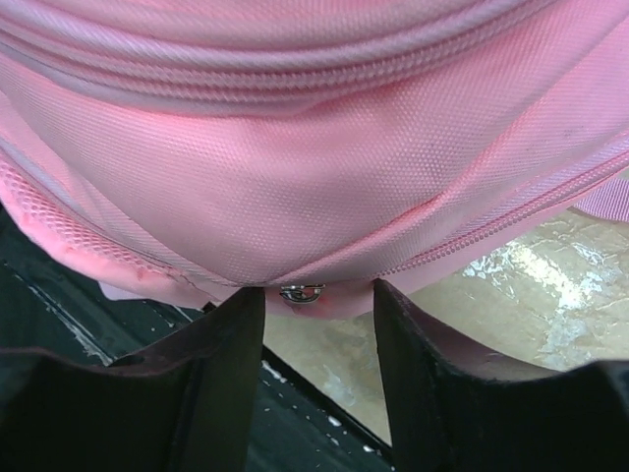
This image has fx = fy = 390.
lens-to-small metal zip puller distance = 13 cm
